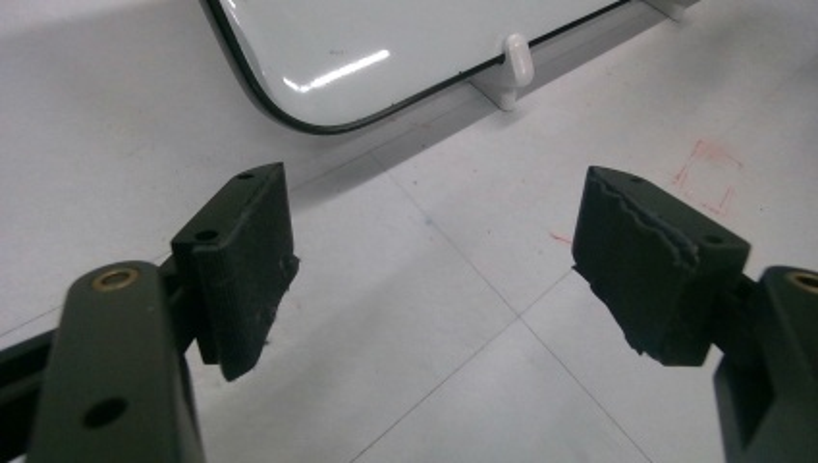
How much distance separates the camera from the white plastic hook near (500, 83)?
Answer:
around 197 millimeters
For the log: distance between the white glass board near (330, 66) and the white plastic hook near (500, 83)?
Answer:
around 89 millimeters
